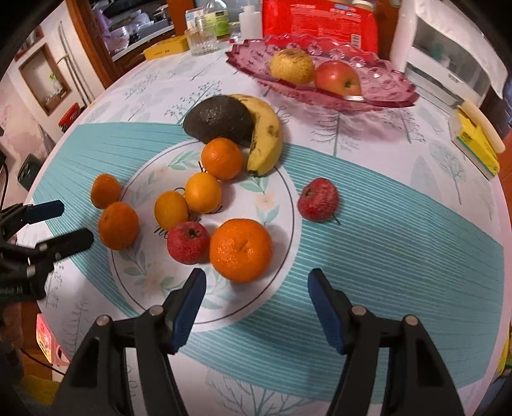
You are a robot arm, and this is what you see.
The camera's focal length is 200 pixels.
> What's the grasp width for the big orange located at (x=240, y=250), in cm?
about 4.3 cm
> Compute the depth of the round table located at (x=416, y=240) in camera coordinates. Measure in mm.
about 149 mm
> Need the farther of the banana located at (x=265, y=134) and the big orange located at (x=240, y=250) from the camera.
the banana
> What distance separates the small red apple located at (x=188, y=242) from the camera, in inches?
about 5.2 in
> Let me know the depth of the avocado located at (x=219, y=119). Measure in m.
about 0.165 m
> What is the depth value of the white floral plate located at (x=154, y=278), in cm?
about 15.3 cm
